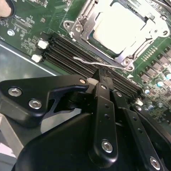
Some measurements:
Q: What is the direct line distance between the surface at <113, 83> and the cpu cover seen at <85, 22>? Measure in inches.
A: 3.5 inches.
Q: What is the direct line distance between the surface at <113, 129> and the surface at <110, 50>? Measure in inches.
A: 4.5 inches.
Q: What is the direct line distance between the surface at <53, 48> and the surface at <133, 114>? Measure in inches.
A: 4.8 inches.
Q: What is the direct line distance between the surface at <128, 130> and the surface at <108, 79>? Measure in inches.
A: 2.7 inches.
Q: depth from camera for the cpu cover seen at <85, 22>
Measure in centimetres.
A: 15.0 centimetres.
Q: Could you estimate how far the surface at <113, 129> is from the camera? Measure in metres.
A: 0.074 metres.
